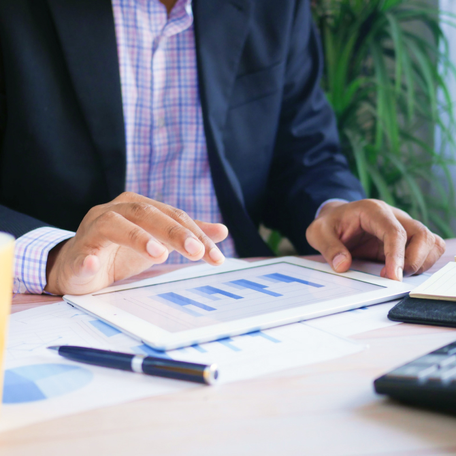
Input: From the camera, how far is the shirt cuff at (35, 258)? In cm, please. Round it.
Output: 70 centimetres, roughly.
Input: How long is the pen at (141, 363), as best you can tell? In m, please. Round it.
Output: I'd say 0.11 metres.
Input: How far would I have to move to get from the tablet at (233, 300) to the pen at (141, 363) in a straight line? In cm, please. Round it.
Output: approx 16 centimetres
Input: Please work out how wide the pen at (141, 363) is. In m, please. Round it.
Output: That'd be about 0.01 metres.
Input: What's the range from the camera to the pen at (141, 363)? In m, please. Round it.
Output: 0.47 metres from the camera.
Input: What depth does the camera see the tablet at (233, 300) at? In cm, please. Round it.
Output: Roughly 62 centimetres.
